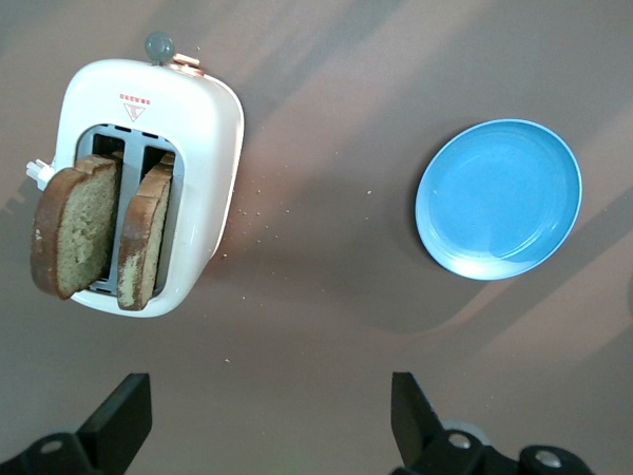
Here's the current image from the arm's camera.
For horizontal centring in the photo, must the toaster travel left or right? right
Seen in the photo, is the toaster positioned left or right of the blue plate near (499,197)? left
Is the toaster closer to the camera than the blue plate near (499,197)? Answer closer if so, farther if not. closer
